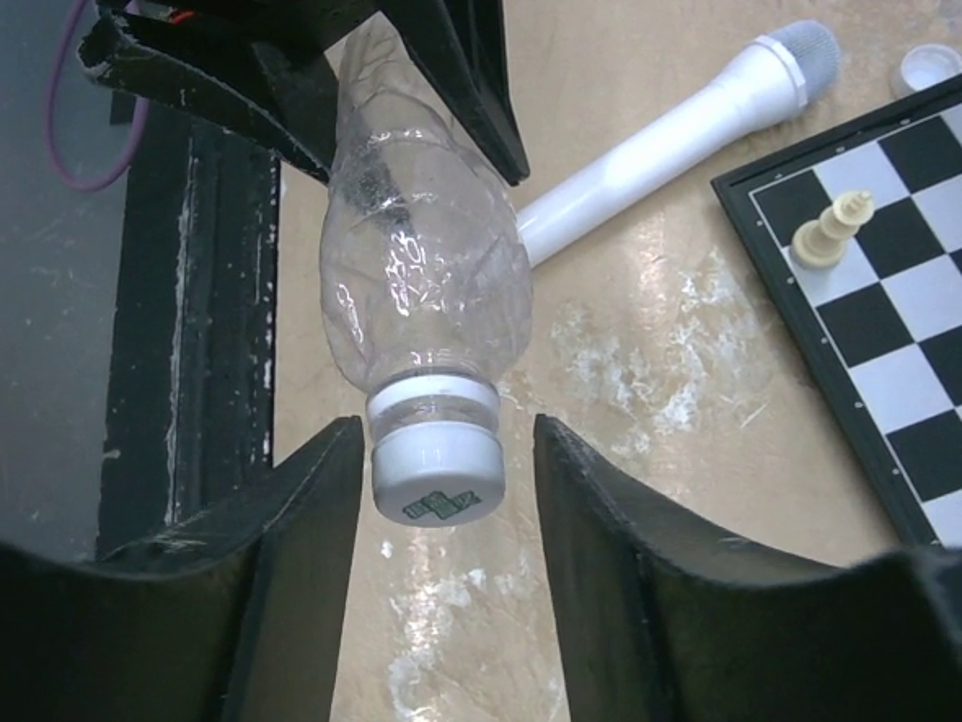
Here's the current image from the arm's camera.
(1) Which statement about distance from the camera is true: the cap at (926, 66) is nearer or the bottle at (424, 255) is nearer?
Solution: The bottle is nearer.
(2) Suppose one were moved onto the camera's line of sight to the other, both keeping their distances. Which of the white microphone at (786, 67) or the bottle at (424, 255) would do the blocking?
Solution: The bottle.
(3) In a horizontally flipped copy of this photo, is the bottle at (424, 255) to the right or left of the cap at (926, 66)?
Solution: Right.
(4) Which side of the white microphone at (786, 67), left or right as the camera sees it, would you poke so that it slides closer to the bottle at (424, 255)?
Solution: Right.
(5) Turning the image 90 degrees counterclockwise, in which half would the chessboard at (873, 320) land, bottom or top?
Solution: Top.
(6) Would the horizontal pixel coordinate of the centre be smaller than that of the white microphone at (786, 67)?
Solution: Yes.
